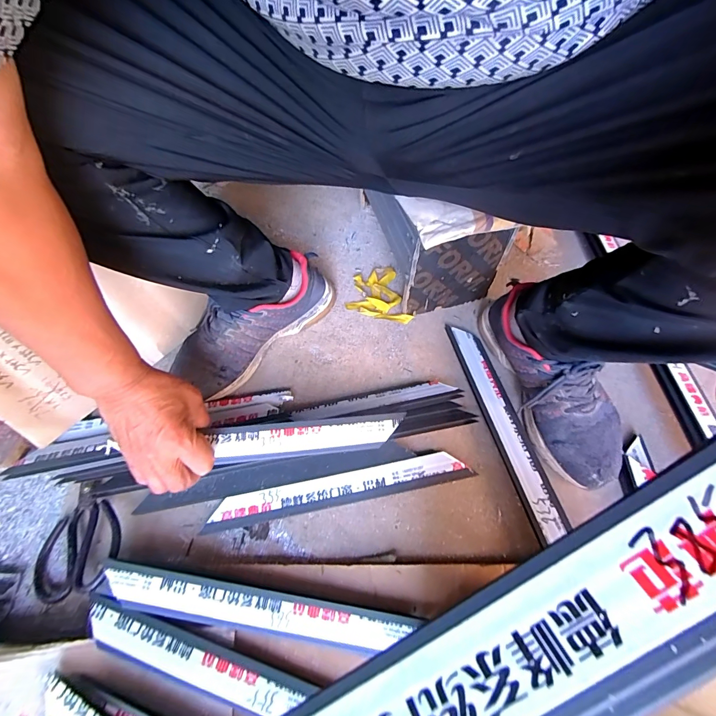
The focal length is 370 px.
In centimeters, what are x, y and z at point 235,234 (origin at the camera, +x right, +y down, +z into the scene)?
(-14.1, -14.2, 43.3)

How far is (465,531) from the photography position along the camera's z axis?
17.81 inches

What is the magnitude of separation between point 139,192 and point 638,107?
382mm

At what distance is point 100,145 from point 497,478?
1.715 ft

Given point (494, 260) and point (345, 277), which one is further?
point (345, 277)

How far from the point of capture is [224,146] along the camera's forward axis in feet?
1.018

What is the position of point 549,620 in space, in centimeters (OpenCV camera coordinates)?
(5.5, 7.6, 10.8)

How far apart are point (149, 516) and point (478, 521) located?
40.9 cm

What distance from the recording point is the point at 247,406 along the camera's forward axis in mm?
516

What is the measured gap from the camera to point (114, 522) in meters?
0.441

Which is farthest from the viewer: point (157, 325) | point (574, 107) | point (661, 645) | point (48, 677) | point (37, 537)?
point (157, 325)

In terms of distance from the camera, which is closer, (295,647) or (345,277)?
(295,647)

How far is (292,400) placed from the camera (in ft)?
1.716

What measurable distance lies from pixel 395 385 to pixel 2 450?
0.521m

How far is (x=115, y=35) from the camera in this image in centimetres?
24.3

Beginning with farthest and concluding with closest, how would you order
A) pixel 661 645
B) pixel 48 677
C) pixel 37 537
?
pixel 37 537 → pixel 48 677 → pixel 661 645

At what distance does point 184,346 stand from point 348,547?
0.353m

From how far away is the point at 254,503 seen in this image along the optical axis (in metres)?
0.460

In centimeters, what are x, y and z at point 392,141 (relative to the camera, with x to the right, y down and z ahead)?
(2.7, -17.2, 29.7)

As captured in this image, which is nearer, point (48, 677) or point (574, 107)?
point (574, 107)

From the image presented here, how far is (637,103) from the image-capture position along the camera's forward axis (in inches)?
8.47

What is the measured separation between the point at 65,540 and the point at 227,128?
19.86 inches

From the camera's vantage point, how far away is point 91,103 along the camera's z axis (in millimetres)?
256
